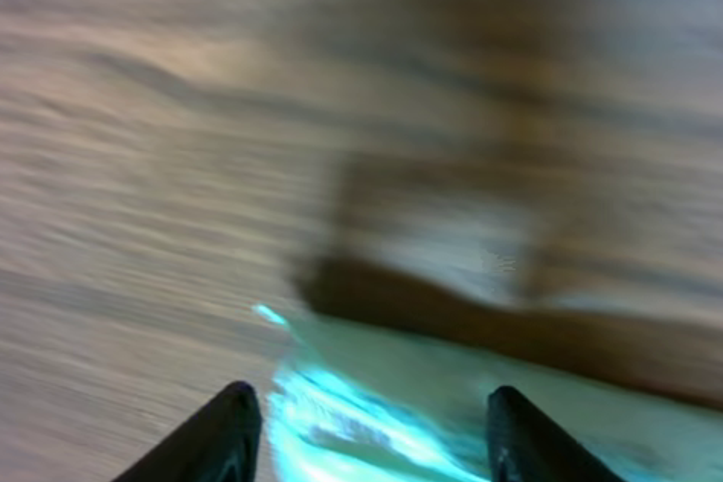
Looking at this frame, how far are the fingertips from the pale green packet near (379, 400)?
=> 2.1 centimeters
